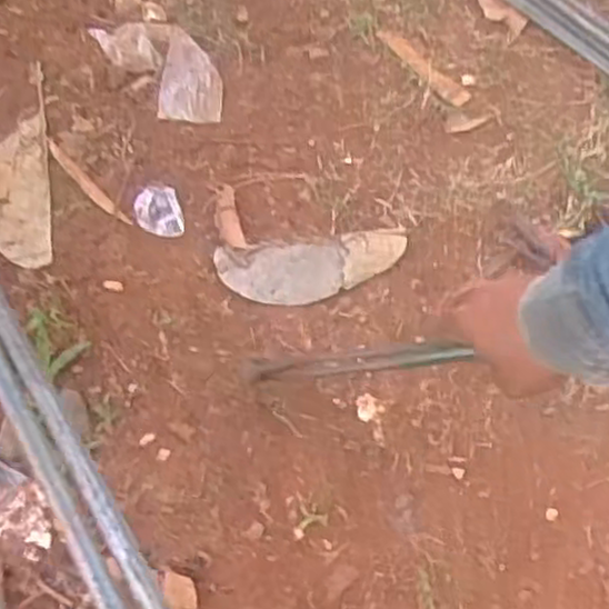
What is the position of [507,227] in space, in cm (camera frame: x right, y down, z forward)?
(17.8, -6.8, 70.9)

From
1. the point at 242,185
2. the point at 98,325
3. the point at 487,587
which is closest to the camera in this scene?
the point at 487,587

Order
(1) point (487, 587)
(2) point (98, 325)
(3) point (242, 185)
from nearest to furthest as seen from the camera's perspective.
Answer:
1. (1) point (487, 587)
2. (2) point (98, 325)
3. (3) point (242, 185)

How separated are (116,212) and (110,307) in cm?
9.1

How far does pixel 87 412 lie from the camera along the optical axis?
639 millimetres

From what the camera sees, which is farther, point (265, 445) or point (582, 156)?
point (582, 156)

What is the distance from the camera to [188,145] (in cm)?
76.1

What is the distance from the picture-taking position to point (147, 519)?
61.3 cm

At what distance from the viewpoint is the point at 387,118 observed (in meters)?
0.778

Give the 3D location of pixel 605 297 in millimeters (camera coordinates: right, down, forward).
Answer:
(161, -4, 435)

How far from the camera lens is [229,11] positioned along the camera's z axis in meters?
0.838

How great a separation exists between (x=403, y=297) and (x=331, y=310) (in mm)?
64

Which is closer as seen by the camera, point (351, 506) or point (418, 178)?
point (351, 506)

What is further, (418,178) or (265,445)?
(418,178)

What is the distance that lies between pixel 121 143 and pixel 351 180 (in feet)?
0.709

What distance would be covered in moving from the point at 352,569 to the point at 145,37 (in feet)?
1.783

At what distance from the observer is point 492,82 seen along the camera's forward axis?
798 mm

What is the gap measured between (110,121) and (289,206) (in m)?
0.190

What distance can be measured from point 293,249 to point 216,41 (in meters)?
0.259

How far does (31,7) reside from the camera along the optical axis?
0.842 meters

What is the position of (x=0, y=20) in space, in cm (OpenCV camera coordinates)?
(-31.0, -29.0, 82.8)

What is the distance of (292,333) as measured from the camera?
67.9cm

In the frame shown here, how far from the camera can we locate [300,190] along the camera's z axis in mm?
741
